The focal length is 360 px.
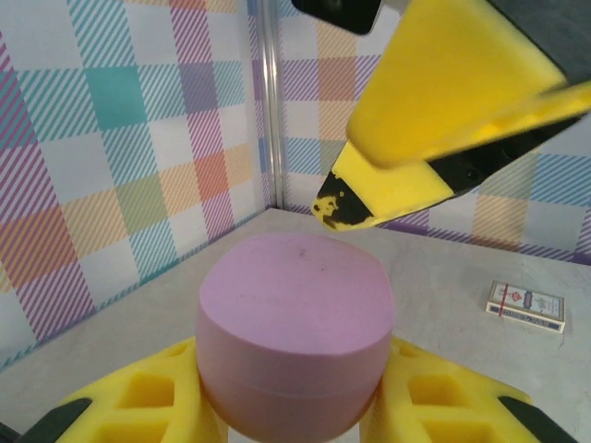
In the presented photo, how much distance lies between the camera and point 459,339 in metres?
0.456

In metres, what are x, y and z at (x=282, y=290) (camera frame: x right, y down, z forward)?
(-0.001, 0.012, 0.067)

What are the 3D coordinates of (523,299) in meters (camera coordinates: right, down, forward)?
(0.319, 0.105, 0.493)

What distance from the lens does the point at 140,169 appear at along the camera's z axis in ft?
2.006

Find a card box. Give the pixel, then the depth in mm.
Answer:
[526, 305], 480 mm

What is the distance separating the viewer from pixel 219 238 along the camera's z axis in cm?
80.8

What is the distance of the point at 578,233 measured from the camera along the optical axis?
65.1 centimetres

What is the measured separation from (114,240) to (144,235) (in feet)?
0.193

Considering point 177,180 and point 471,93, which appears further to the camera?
point 177,180

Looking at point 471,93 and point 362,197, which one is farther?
point 362,197

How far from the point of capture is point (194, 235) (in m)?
0.742

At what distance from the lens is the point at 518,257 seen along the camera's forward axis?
63.0 cm

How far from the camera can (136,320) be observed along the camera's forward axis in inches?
20.75

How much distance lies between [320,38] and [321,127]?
0.189m

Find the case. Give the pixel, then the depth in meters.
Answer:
(295, 333), 0.057 meters

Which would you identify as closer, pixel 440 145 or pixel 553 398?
pixel 440 145

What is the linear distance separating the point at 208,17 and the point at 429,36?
73.0 cm

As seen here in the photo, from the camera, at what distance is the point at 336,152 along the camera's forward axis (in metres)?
0.851

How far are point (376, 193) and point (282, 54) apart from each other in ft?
2.528
